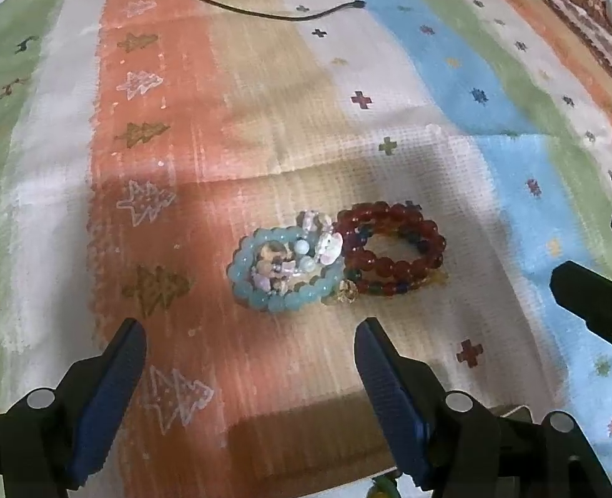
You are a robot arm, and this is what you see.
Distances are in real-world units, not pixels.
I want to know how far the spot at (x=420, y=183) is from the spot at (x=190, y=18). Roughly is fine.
29 cm.
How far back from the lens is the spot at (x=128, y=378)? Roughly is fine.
10 cm.
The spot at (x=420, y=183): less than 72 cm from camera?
Yes.
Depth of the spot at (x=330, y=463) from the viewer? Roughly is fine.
20 cm.
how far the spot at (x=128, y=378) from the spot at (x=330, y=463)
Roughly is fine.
15 cm.
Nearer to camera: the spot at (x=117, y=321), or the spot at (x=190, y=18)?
The spot at (x=117, y=321).
